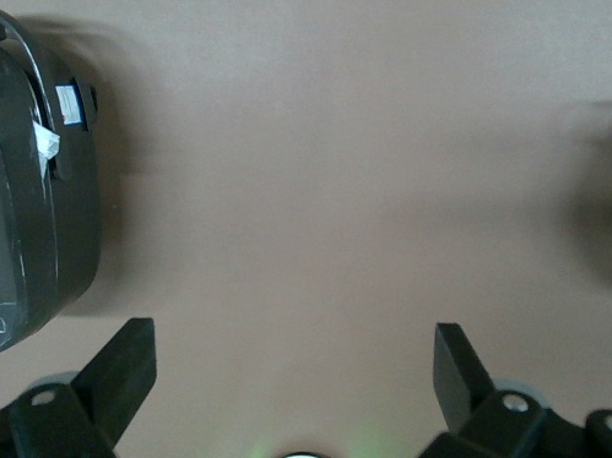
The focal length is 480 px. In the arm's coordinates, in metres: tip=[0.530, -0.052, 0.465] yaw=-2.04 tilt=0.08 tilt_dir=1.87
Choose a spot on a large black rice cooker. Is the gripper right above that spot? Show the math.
Large black rice cooker: at (4, 201)
Where the gripper would land: (337, 165)
Error right in the picture: about -0.326 m
Error up in the picture: about -0.006 m
Picture right, in the arm's axes = (cos(yaw), sin(yaw)) = (cos(-2.04), sin(-2.04)) = (-0.452, -0.892)
Picture up, in the arm's axes = (-sin(yaw), cos(yaw)) = (0.892, -0.452)
Move = error right * picture right + error up * picture up = -0.326 * (-0.452, -0.892) + (-0.006) * (0.892, -0.452) = (0.142, 0.294) m
Goal = tip + move = (0.530, -0.052) + (0.142, 0.294) = (0.672, 0.242) m
Length of the move = sqrt(0.142^2 + 0.294^2) = 0.326 m
Lined up (within 0.02 m)? 0.326 >= 0.02, so no
